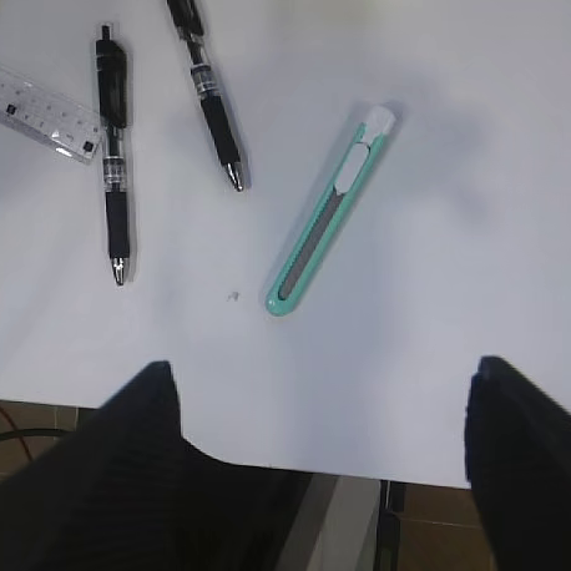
<question>Is the green utility knife at pixel (335, 203) to the gripper's left or to its right?</question>
<answer>right</answer>
<question>Is the black pen at pixel (207, 94) to the gripper's left or to its right?</question>
<answer>left</answer>
<question>Find how much the black pen at pixel (207, 94) is above or below the end effector axis, per the wrist camera. In inches, please. Use signs: + is up.</question>
<answer>0.4</answer>
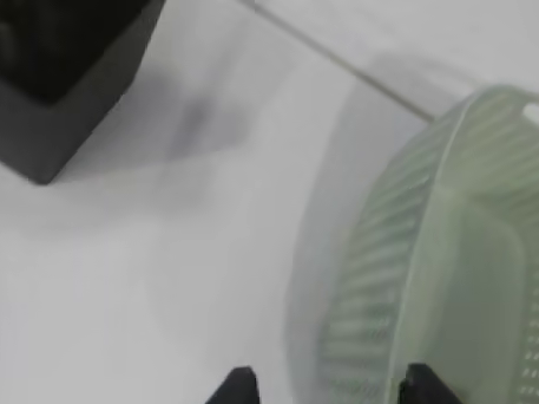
<question>Is the black pen holder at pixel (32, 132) to the gripper's left or to its right?</question>
<answer>left</answer>
<question>Find how much the black pen holder is above or below the end effector axis, per the wrist camera. In inches, please. Positive means up.</question>
<answer>1.3</answer>
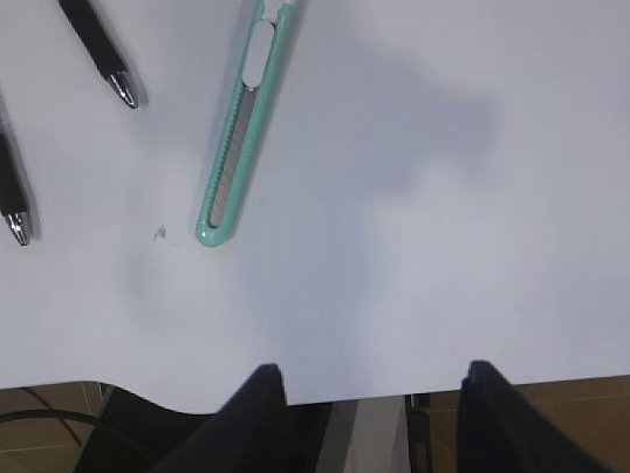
<question>Is the green utility knife to the gripper's left or to its right?</question>
<answer>left</answer>
<question>Find how much the pen at pixel (88, 34) is above or below the end effector axis, per the wrist camera. In inches, please. Count up as positive.</question>
<answer>2.3</answer>
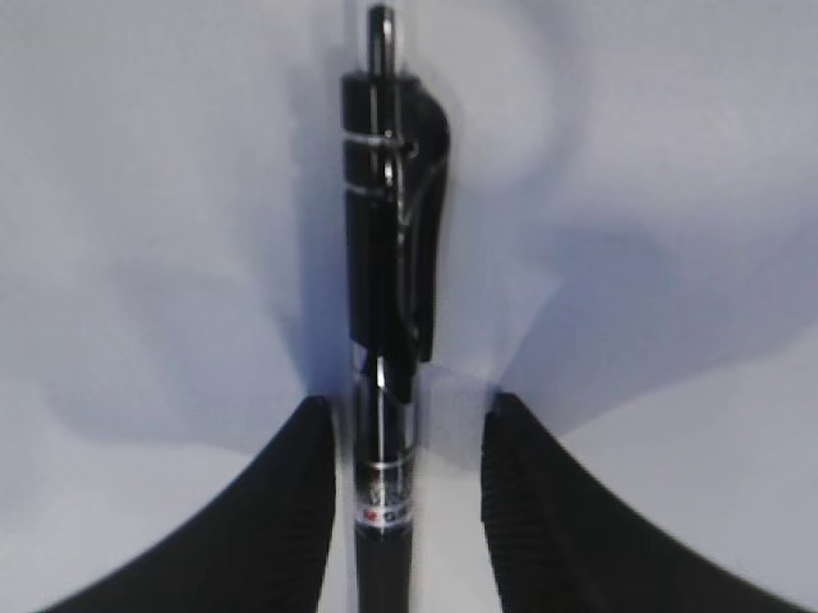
<question>Find how much the pen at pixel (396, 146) is above or below the end effector axis, per the wrist camera. In inches, please. Positive means up.</question>
<answer>2.1</answer>
